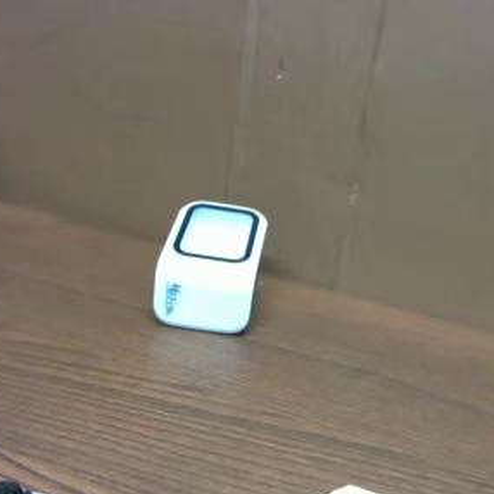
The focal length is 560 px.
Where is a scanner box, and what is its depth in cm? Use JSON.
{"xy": [213, 268], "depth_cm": 50.2}
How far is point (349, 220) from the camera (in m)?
0.622
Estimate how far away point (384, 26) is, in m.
0.541
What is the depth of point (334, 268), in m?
0.649
